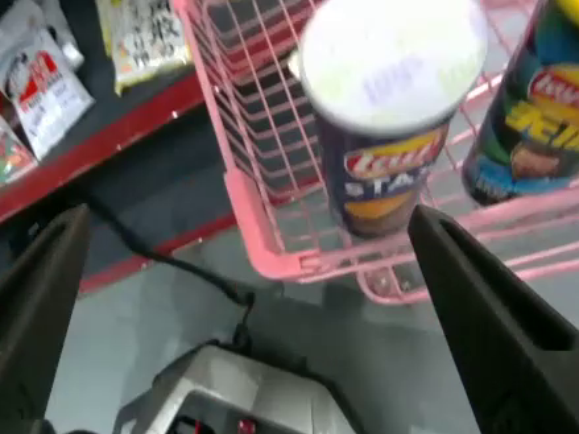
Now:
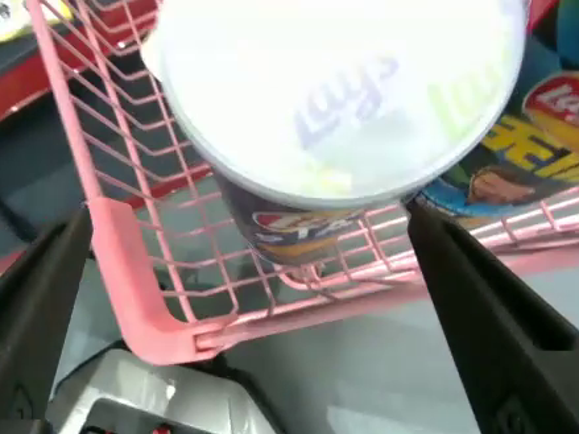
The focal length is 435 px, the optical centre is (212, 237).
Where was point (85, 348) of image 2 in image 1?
[178, 348]
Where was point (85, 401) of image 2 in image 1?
[179, 392]
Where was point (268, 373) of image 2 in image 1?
[350, 387]
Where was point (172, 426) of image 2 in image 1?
[257, 421]
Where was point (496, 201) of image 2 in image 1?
[534, 175]
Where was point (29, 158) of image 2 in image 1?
[141, 181]
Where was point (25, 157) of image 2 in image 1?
[137, 180]
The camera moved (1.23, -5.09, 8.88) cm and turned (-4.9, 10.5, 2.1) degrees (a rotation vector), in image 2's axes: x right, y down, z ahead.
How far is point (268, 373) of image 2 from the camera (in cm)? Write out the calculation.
Same point in image 1: (350, 387)
Lens distortion: small
Corrected for the turn = (350, 387) rotated by (4.9, -10.5, -2.1) degrees = (268, 338)
Shift in y = 338 − 373 = -35 px
Pixels from centre = 338 − 237 = 101 px
Depth = (focal length × move down − pixels from centre × move ahead) / shift = (435 × (-5.09) − 101 × 8.88) / (-35) = (-2214.15 − 896.88) / (-35) = -3111.03 / (-35) = 88.9 cm
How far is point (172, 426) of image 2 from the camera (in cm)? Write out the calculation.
Same point in image 1: (257, 421)
Lens distortion: small
Corrected for the turn = (257, 421) rotated by (4.9, -10.5, -2.1) degrees = (183, 378)
Shift in y = 378 − 426 = -48 px
Pixels from centre = 378 − 237 = 141 px
Depth = (focal length × move down − pixels from centre × move ahead) / shift = (435 × (-5.09) − 141 × 8.88) / (-48) = (-2214.15 − 1252.08) / (-48) = -3466.23 / (-48) = 72.2 cm
